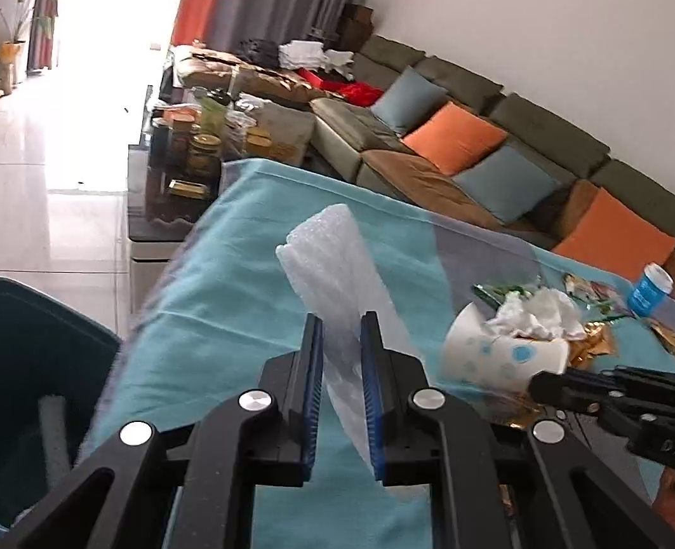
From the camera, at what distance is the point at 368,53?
2.867 metres

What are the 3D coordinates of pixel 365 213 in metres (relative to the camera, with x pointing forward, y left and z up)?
(0.428, -0.031, 0.067)

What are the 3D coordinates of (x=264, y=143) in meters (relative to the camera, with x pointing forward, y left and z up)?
(1.032, 0.205, 0.362)

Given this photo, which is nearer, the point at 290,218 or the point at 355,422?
the point at 355,422

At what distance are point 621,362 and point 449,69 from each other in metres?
2.409

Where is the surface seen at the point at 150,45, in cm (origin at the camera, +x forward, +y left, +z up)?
(295.5, 182.3, 213.4)

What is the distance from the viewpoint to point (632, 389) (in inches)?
6.89

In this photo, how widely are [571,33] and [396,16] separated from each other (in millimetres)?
1782

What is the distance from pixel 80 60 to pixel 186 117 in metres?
2.961

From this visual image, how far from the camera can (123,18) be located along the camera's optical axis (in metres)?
2.644

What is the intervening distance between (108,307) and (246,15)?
3.159 metres

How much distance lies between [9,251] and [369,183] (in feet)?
5.420

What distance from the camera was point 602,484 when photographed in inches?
2.34

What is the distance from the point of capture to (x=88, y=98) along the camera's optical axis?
7.397ft

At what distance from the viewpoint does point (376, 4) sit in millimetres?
3135

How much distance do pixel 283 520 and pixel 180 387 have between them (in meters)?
0.094

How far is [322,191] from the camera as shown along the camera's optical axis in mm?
433

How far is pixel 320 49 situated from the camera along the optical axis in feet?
9.363

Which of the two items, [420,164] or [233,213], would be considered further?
[420,164]

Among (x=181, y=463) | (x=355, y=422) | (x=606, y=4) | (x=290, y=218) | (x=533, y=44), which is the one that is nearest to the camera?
(x=181, y=463)

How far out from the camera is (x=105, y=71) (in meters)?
2.717

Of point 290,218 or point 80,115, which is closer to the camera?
point 290,218

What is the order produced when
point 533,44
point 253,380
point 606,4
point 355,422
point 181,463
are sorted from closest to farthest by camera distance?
point 181,463
point 355,422
point 253,380
point 606,4
point 533,44
